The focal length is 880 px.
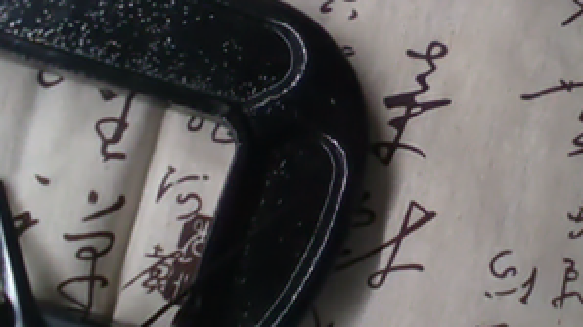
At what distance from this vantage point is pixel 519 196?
283mm

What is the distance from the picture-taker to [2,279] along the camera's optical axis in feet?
0.940

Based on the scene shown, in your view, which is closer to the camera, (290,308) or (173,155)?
(290,308)

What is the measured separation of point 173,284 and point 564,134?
137 millimetres

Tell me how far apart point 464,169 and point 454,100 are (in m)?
0.023

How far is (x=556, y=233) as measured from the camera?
0.919ft

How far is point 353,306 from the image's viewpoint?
286 mm

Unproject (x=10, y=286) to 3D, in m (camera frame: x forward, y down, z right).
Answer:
(0.283, 0.038, -0.085)

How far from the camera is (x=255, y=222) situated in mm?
277

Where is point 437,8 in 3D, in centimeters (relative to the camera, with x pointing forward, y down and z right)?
(29.0, -5.1, 4.8)

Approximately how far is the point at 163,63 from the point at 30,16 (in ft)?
0.145

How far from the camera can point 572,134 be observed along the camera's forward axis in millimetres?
283

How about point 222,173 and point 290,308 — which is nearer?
point 290,308

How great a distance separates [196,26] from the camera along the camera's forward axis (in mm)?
288

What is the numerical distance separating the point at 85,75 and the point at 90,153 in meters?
0.027

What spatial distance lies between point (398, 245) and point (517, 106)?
61 mm

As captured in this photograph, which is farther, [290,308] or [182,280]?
[182,280]

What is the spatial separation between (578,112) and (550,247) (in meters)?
0.046

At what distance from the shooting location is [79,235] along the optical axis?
0.296 metres

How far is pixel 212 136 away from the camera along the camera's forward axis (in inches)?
11.68

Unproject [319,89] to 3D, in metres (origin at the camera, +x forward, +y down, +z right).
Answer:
(0.281, -0.024, 0.009)
